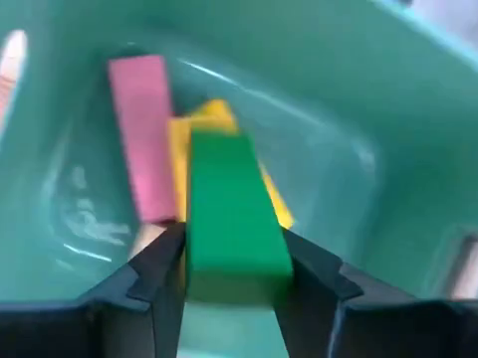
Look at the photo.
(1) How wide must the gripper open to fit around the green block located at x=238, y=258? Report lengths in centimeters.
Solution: 2.4 centimeters.
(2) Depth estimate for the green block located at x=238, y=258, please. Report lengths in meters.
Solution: 0.078 meters.
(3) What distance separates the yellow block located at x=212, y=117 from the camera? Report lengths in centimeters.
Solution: 14.9 centimeters.
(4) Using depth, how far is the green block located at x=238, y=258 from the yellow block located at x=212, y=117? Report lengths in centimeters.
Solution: 8.5 centimeters.
